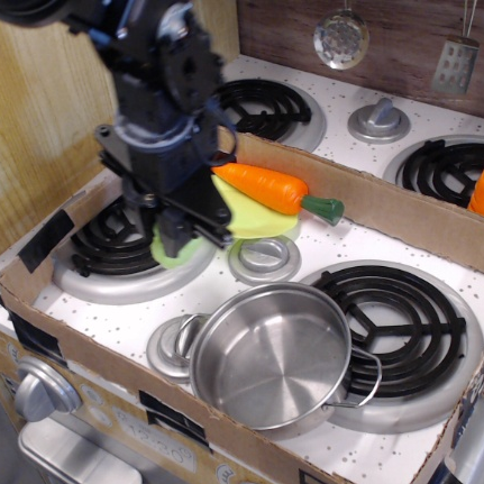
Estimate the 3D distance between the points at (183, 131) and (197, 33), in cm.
5.6
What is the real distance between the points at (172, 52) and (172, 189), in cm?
10.1
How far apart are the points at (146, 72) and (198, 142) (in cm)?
6.2
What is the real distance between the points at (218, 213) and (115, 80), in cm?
9.0
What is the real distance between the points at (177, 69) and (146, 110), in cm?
3.4
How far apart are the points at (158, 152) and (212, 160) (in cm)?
5.0
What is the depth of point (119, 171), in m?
0.411
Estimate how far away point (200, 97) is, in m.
0.332
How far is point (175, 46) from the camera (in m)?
0.289
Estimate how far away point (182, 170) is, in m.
0.373
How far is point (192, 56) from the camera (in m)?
0.305
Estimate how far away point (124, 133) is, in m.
0.339
